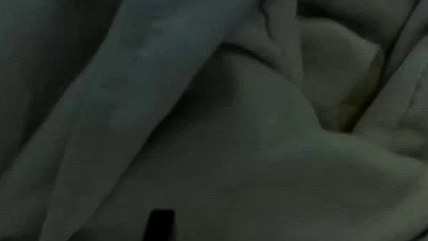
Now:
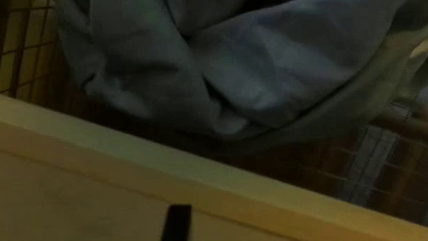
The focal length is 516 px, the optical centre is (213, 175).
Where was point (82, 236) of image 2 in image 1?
out of view
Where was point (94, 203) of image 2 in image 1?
out of view
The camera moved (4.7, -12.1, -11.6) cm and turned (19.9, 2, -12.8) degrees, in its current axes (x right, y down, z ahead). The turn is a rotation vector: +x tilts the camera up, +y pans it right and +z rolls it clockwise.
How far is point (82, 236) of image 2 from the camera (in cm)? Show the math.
In image 1: out of view, so can't triangulate
Depth ≈ 27.2 cm
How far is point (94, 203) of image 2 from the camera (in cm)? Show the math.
In image 1: out of view, so can't triangulate
Depth ≈ 26.4 cm
